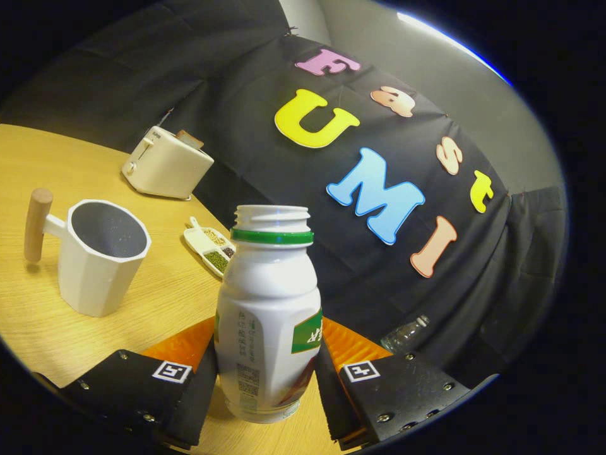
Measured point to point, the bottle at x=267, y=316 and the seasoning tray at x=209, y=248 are 35.1cm apart.
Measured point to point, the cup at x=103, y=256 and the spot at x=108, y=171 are 47.1cm apart.
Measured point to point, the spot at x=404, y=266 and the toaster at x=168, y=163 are 87.4cm apart.
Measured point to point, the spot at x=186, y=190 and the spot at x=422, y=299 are 101.2cm apart.
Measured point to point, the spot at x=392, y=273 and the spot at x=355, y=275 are 15.6cm apart.
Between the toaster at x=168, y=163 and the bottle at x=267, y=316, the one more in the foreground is the bottle.
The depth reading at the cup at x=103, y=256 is 8.2cm.
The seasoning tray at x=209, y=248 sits 38.2cm from the camera.
